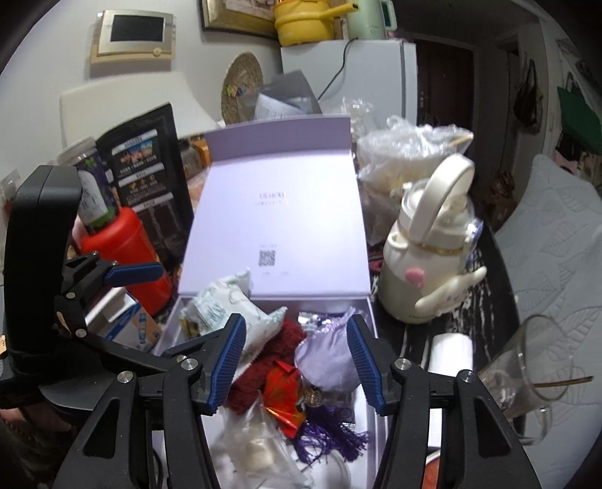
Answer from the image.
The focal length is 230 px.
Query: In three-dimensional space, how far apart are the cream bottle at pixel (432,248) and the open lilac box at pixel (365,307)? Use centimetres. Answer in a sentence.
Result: As the crow flies, the cream bottle at pixel (432,248) to the open lilac box at pixel (365,307) is 9 centimetres.
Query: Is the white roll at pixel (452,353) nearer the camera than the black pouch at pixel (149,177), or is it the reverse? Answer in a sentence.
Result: Depth-wise, of the white roll at pixel (452,353) and the black pouch at pixel (149,177), the nearer is the white roll.
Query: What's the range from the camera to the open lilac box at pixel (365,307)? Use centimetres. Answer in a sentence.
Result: From the lens, the open lilac box at pixel (365,307) is about 23 centimetres away.
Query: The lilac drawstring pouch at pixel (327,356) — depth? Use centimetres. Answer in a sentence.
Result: By my estimate, the lilac drawstring pouch at pixel (327,356) is 17 centimetres from the camera.
